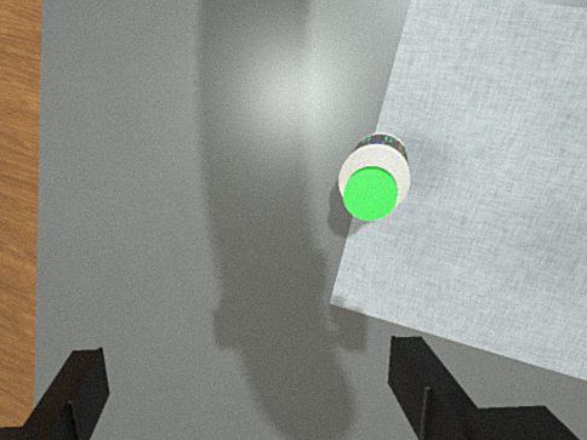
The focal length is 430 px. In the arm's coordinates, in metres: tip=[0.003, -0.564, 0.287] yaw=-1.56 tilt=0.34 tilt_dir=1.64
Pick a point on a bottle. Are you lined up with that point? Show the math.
Bottle: pixel (375, 182)
Where the gripper would land: (342, 188)
Gap right in the image ~ 0.032 m
Gap up in the image ~ 0.035 m
Image right, in the arm's axes = (cos(yaw), sin(yaw)) = (cos(-1.56), sin(-1.56)) = (0.011, -1.000)
Image up, in the arm's axes = (-sin(yaw), cos(yaw)) = (1.000, 0.011)
Move = gap right * image right + gap up * image up = 0.032 * (0.011, -1.000) + 0.035 * (1.000, 0.011) = (0.035, -0.032) m
Target = tip + move = (0.003, -0.564) + (0.035, -0.032) = (0.038, -0.596) m
Length of the move = sqrt(0.035**2 + (-0.032)**2) = 0.047 m
Lined up (within 0.02 m)? 0.047 >= 0.02, so no
